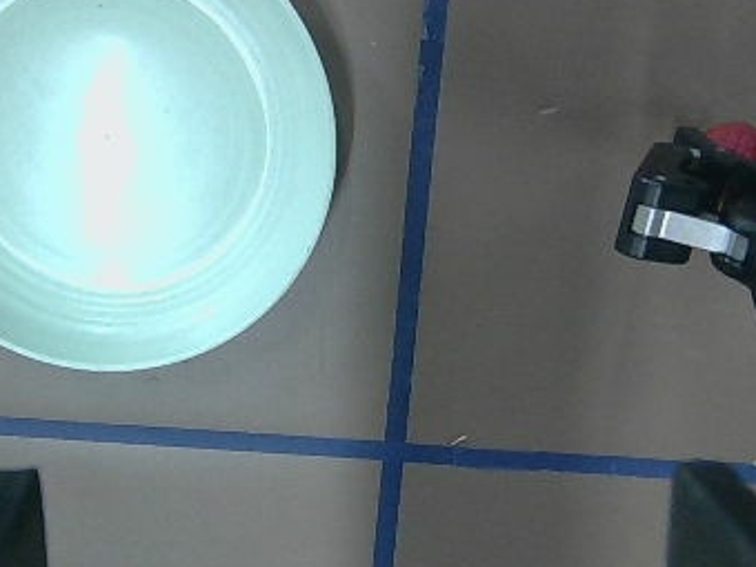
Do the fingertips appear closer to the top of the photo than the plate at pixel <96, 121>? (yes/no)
No
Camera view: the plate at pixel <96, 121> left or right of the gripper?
Left
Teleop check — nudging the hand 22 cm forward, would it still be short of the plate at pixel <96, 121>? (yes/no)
Yes
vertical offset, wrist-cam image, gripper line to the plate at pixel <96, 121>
2.7 cm up
